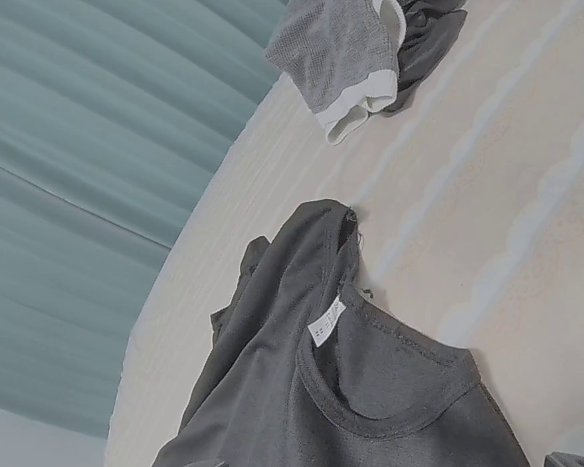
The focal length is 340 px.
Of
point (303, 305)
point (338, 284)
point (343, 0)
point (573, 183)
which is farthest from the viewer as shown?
point (343, 0)

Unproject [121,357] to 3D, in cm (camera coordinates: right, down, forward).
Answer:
(-104.7, 69.2, 194.3)

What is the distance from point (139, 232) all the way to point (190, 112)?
60.6 cm

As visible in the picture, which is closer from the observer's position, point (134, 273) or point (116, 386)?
point (134, 273)

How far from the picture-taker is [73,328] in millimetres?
1801

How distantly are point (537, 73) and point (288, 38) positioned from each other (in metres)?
0.292

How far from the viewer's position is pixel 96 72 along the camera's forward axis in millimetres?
1347

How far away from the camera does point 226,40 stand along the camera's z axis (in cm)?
139.6

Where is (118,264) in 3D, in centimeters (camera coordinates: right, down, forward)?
(-88.0, 13.0, 171.0)

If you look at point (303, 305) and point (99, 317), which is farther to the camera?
point (99, 317)

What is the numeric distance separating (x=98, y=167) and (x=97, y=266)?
19.40 inches

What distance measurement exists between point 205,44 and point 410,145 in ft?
4.664

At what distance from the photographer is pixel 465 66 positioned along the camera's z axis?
24.3 cm

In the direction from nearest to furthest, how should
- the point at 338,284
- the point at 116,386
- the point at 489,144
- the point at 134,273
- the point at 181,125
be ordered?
the point at 489,144, the point at 338,284, the point at 181,125, the point at 134,273, the point at 116,386

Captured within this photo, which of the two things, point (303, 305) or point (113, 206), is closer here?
point (303, 305)

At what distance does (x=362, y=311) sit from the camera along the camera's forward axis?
0.187m

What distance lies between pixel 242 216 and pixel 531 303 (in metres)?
0.502

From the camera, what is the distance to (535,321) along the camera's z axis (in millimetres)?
109

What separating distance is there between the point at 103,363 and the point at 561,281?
234.4cm

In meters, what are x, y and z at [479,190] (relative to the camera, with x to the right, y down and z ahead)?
(0.100, -0.026, 0.170)

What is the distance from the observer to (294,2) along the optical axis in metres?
0.390

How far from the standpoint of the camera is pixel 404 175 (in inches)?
9.34

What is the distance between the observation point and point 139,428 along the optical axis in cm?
62.4
